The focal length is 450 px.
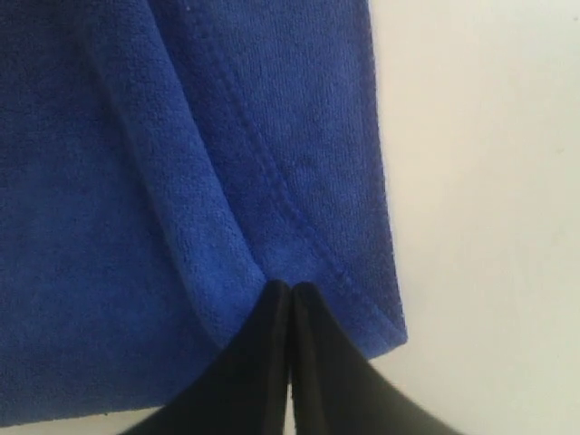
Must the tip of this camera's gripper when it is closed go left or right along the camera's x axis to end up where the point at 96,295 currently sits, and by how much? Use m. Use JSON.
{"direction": "left", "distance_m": 0.065}

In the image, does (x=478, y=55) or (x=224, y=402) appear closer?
(x=224, y=402)

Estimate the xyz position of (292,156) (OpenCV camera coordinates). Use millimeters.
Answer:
(1, -15, 156)

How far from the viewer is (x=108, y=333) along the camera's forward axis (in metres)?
0.15

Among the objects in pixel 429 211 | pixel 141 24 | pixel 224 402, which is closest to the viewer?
pixel 224 402

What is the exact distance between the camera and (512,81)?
16.1cm

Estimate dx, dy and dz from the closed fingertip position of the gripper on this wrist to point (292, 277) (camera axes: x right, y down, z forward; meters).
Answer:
(0.002, -0.004, 0.035)

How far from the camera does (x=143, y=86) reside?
0.14 metres

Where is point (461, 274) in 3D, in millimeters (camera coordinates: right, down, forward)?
(65, 29, 169)

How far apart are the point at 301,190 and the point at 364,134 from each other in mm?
31

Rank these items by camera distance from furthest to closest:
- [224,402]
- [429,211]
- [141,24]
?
[429,211] > [141,24] > [224,402]

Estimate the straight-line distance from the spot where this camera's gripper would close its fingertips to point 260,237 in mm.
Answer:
40

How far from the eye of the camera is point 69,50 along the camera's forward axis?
0.15m

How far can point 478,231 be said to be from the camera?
0.17 m

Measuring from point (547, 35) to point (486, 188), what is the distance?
0.190 ft

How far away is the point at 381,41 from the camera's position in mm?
159

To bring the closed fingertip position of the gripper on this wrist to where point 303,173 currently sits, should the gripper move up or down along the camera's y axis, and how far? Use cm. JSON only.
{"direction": "up", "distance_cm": 4.0}

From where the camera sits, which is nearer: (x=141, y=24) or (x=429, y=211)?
(x=141, y=24)

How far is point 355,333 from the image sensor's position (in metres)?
0.16

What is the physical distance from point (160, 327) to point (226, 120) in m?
0.07

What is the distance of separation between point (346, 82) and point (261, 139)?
0.04 meters

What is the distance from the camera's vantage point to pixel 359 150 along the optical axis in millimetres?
160

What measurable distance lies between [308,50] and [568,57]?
93 mm

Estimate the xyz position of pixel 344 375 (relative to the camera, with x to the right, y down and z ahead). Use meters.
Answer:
(0.009, 0.030, 0.075)

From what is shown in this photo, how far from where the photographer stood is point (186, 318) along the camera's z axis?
153 millimetres

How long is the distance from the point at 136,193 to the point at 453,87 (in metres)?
0.12

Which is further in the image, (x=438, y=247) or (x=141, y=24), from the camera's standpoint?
(x=438, y=247)
